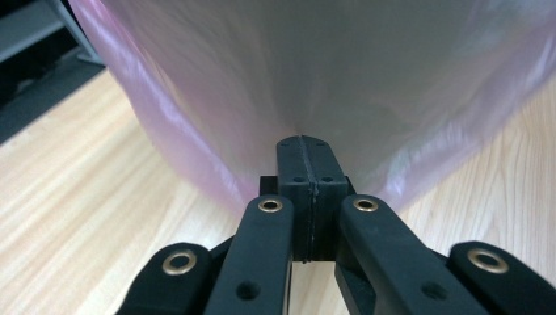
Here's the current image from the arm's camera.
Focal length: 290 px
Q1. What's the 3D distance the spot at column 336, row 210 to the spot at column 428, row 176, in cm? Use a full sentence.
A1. The estimated distance from the spot at column 428, row 176 to the spot at column 336, row 210 is 17.1 cm.

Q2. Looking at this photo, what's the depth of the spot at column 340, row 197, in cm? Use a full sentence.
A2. The camera's distance to the spot at column 340, row 197 comes out to 8.5 cm.

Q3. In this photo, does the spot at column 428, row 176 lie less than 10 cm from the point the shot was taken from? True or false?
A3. False.

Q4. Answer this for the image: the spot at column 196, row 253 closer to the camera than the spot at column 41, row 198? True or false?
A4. True.

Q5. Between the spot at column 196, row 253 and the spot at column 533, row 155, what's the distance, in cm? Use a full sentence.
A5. The direct distance between the spot at column 196, row 253 and the spot at column 533, row 155 works out to 27.5 cm.

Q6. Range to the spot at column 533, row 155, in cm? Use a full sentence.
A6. The distance from the camera to the spot at column 533, row 155 is 22.4 cm.

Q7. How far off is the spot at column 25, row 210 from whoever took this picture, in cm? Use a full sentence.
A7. The camera is separated from the spot at column 25, row 210 by 25.9 cm.

